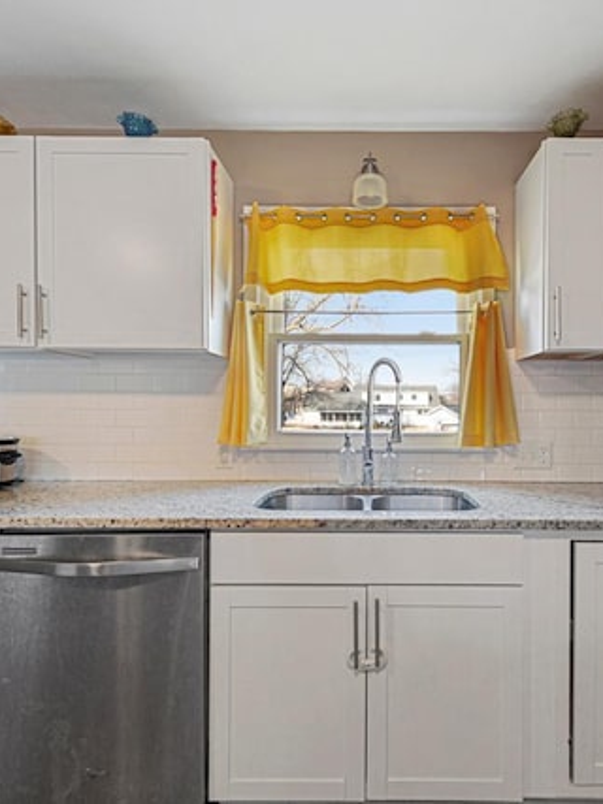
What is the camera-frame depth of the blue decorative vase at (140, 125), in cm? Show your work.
Edges: (118, 124), (156, 125)
Physical size parallel to the image plane ≈ 13.6 cm
Apparent size = √((156 - 118)² + (125 - 124)²) = 38 px
Focal length ≈ 600 px
Distance from the camera = focal length · physical size / apparent size = 600 · 13.6 / 38 = 214.7 cm
